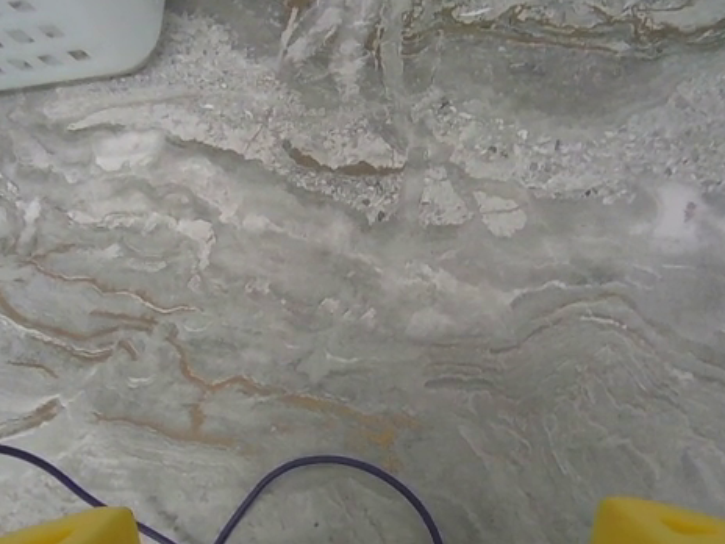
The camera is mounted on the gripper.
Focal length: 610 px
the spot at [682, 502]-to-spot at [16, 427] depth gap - 3.4 centimeters
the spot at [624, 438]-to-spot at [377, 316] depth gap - 2.3 centimeters
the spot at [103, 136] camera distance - 21.0 centimeters
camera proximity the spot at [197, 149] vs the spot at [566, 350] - the spot at [566, 350]
